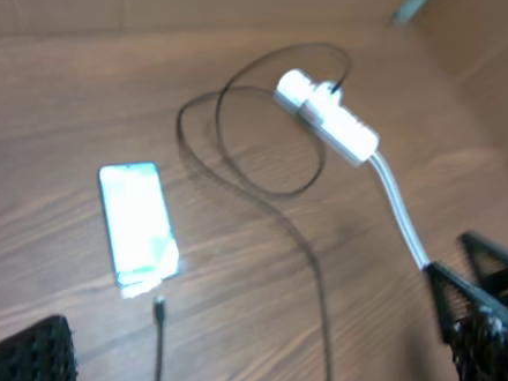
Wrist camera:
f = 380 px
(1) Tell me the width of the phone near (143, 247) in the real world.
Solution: about 7.5 centimetres
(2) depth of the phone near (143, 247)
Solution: about 46.7 centimetres
